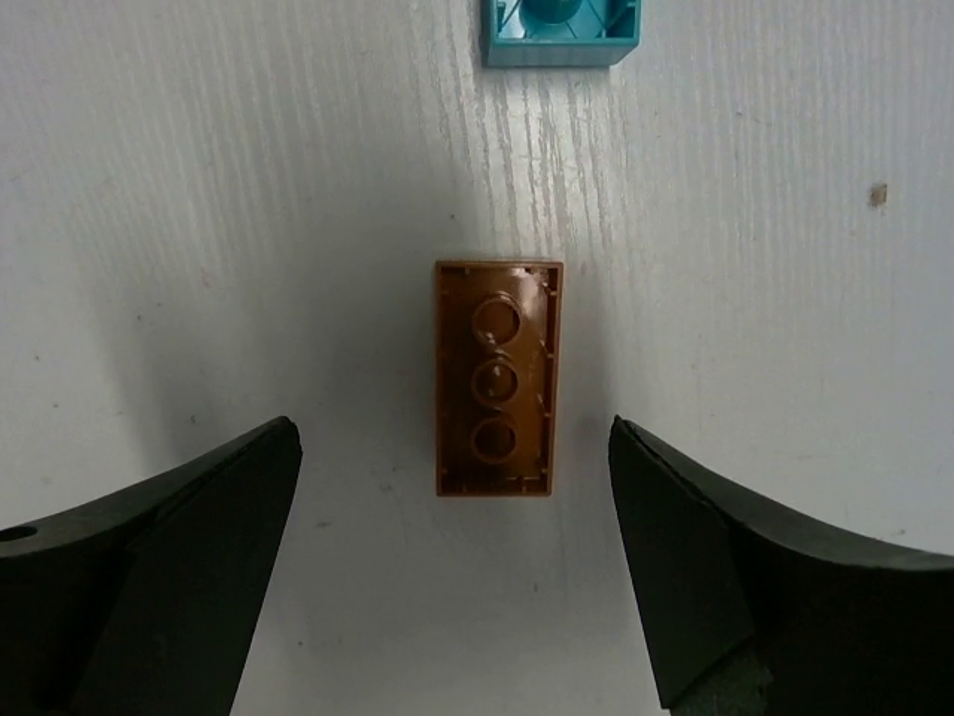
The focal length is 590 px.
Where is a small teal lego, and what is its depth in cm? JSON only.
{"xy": [528, 33], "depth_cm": 12.8}
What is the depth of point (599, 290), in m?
0.16
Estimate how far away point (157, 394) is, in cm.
16.2
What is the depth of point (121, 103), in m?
0.14
